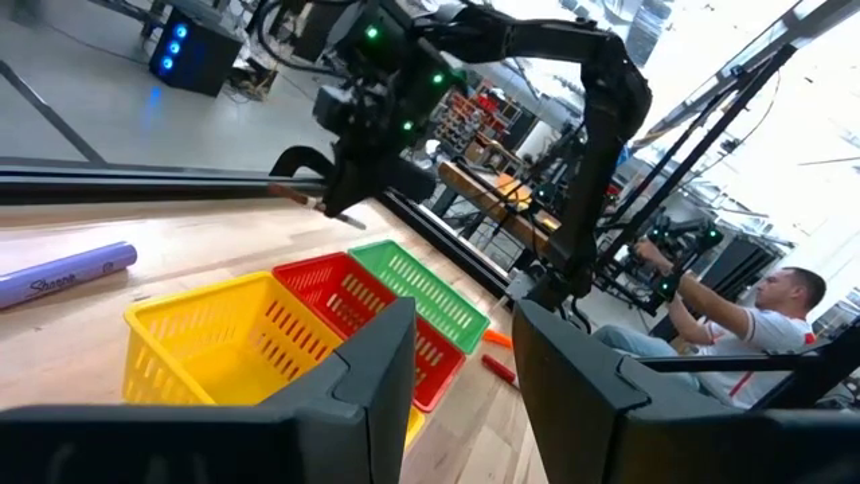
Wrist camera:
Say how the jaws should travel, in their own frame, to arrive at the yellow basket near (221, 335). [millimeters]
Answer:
It needs 153mm left, 100mm down and 155mm forward.
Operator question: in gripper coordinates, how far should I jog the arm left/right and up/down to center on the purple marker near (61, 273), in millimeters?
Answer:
To line the gripper up with the purple marker near (61, 273) in its own frame, it should move 236mm left and 49mm down.
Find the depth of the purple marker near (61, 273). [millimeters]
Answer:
The camera is 260mm from the purple marker near (61, 273).
